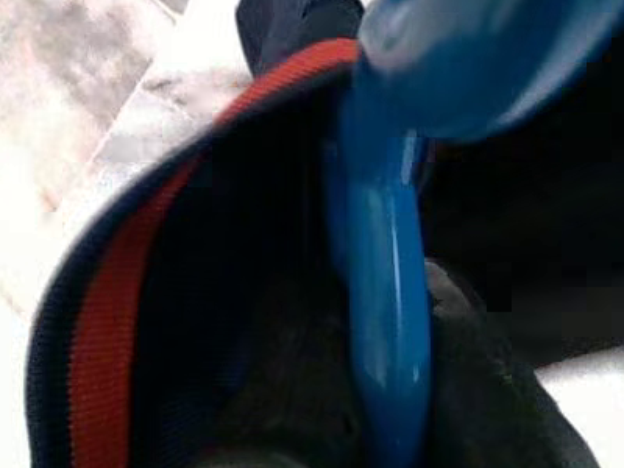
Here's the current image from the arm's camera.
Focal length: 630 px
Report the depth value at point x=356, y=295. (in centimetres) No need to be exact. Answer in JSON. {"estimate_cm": 7}
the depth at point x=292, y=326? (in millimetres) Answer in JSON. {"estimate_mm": 66}
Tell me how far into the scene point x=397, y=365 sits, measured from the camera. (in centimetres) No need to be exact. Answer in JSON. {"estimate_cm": 6}
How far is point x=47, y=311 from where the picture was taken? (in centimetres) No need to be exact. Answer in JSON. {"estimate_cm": 8}
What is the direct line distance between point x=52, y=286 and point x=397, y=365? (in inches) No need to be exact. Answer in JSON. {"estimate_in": 2}
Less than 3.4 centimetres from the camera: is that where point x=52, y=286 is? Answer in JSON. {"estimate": false}
